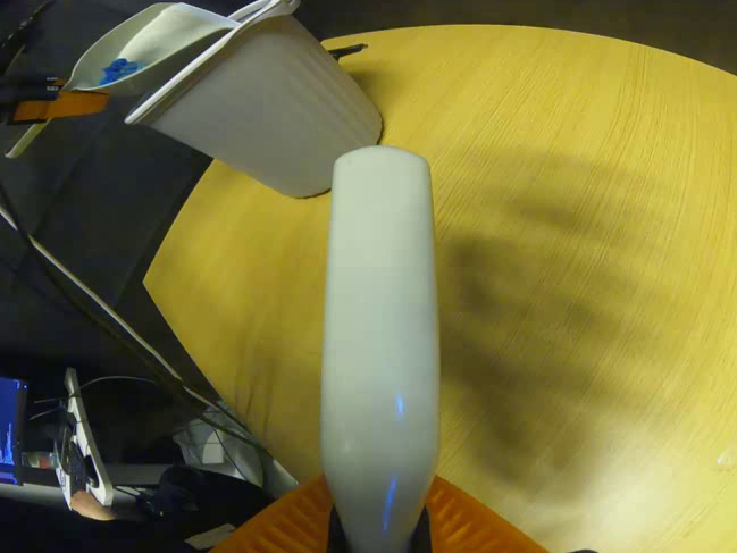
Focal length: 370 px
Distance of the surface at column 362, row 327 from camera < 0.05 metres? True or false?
false
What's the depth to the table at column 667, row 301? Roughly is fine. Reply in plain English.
Somewhere near 0.19 metres.
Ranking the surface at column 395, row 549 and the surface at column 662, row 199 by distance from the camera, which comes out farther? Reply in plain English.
The surface at column 662, row 199 is further away.
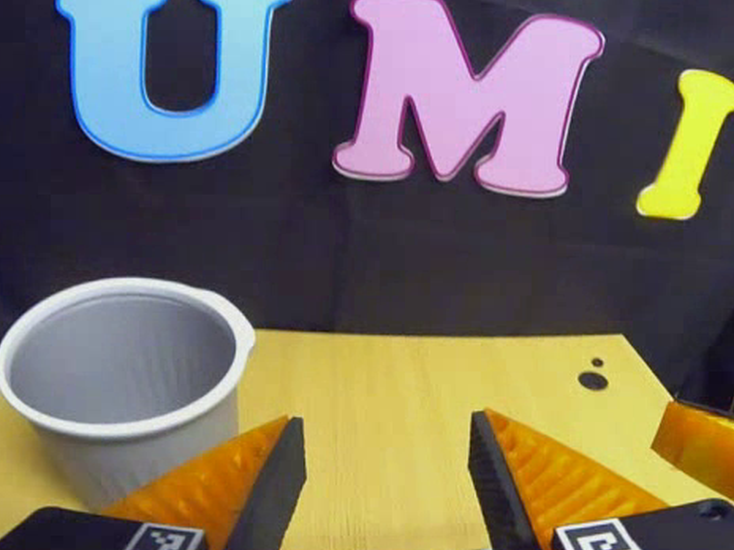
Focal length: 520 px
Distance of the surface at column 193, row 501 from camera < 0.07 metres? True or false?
false
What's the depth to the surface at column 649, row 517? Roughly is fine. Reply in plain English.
Somewhere near 0.07 metres.
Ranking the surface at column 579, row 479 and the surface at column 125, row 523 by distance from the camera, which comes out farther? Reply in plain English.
The surface at column 579, row 479 is further away.
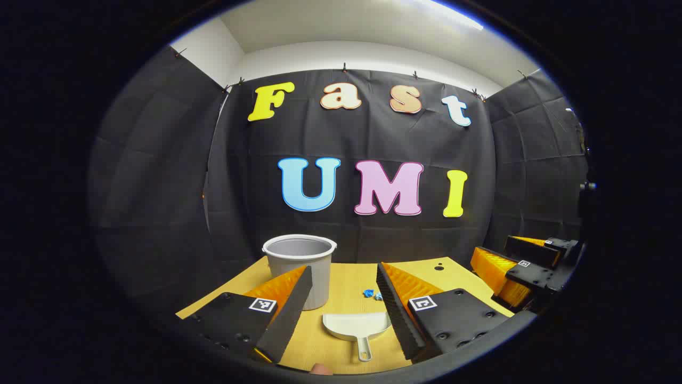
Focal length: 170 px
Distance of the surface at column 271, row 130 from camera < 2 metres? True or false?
true
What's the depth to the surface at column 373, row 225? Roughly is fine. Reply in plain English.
Somewhere near 0.82 metres.
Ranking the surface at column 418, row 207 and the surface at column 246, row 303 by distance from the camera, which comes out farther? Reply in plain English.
The surface at column 418, row 207 is further away.
